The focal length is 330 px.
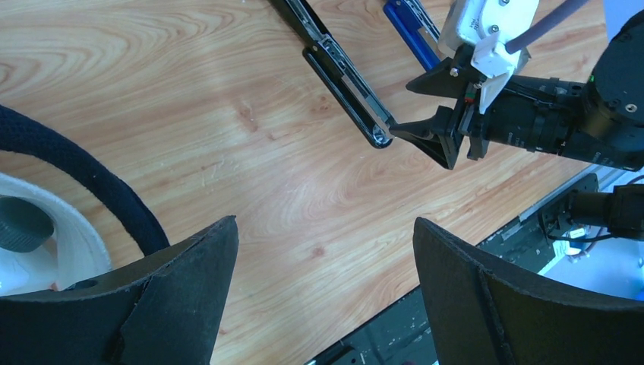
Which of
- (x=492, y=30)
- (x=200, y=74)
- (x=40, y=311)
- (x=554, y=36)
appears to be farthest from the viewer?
(x=554, y=36)

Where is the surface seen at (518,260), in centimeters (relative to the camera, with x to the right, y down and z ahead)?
(32.4, 12.7, 55.4)

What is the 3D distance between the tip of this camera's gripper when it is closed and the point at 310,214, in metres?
0.229

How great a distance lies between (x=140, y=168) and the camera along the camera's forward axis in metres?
0.296

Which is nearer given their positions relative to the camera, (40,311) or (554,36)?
(40,311)

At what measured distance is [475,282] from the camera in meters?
0.089

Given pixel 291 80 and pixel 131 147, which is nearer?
pixel 131 147

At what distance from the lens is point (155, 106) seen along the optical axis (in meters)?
0.300

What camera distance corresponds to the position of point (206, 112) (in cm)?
32.0

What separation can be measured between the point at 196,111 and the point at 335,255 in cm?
22.1

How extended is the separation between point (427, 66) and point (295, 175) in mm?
238

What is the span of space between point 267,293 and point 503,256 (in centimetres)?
39.7

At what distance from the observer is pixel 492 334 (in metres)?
0.079

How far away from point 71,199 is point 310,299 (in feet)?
0.830

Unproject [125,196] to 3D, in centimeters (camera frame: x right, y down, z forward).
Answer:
(-9.5, 0.5, 15.3)

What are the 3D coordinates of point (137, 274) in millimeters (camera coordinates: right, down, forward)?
(-48, 22, 81)

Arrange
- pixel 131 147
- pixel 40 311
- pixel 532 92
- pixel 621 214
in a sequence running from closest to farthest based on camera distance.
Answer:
pixel 40 311 < pixel 532 92 < pixel 131 147 < pixel 621 214

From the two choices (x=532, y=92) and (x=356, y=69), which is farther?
(x=356, y=69)

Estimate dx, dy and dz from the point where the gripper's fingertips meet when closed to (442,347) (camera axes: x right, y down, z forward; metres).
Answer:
(0.041, 0.038, -0.037)

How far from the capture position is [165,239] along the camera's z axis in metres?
0.184

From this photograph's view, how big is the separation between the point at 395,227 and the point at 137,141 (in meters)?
0.312

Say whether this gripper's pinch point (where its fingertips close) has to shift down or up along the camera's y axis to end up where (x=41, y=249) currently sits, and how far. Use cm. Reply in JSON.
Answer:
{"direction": "down", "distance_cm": 2.4}

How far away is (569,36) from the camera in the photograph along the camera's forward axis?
2.004 ft

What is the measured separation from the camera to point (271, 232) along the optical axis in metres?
0.357

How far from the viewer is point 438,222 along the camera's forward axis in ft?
1.547

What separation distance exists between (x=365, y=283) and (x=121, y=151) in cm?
30.5

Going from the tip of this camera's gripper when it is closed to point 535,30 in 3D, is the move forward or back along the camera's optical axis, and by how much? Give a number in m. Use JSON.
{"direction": "forward", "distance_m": 0.024}
